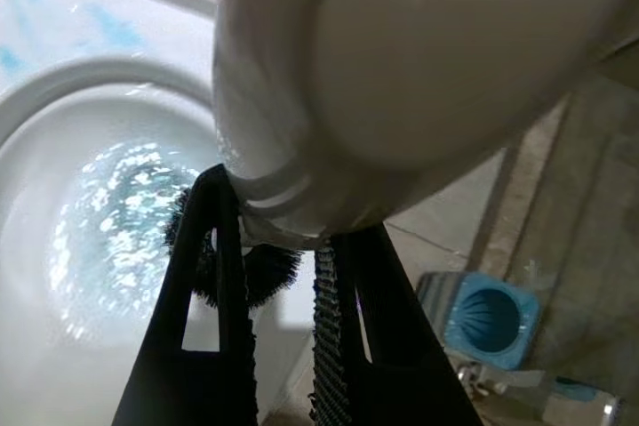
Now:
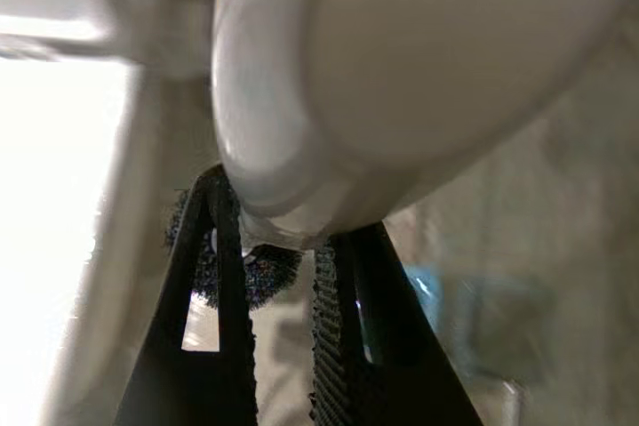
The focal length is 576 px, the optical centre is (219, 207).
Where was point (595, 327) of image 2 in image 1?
[630, 375]
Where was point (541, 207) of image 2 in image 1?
[611, 267]
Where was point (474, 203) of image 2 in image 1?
[557, 249]
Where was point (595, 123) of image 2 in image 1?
out of view
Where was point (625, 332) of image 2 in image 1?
out of view
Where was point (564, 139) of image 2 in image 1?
out of view
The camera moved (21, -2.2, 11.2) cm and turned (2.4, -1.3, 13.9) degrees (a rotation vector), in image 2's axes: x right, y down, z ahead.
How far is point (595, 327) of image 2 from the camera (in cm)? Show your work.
Match in image 1: (630, 375)
Lens distortion: too large to triangulate
Estimated depth ≈ 72.5 cm
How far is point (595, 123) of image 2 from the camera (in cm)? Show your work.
Match in image 1: out of view, so can't triangulate
Estimated depth ≈ 76.8 cm
